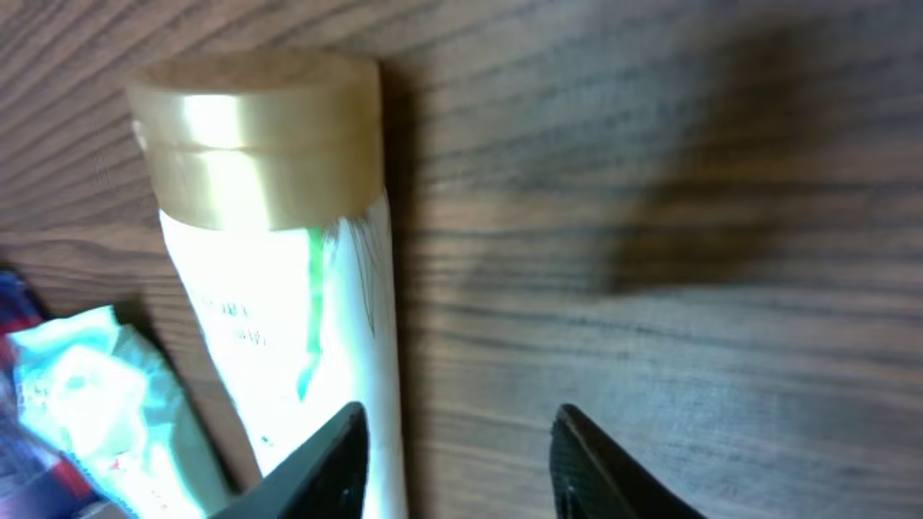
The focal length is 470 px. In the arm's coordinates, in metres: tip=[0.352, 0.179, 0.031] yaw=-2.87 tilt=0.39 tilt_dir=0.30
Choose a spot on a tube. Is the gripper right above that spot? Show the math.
Tube: at (257, 120)
Where the gripper would land: (511, 331)
Error right in the picture: about -0.037 m
Error up in the picture: about 0.059 m
Picture right, in the arm's axes = (cos(yaw), sin(yaw)) = (cos(-2.87), sin(-2.87)) = (-0.963, -0.268)
Picture up, in the arm's axes = (-sin(yaw), cos(yaw)) = (0.268, -0.963)
Move = error right * picture right + error up * picture up = -0.037 * (-0.963, -0.268) + 0.059 * (0.268, -0.963) = (0.051, -0.047) m
New position = tip + move = (0.352, 0.179) + (0.051, -0.047) = (0.403, 0.132) m
Distance to move = sqrt(0.051^2 + (-0.047)^2) = 0.069 m
Lined up (within 0.02 m)? 0.069 >= 0.02, so no
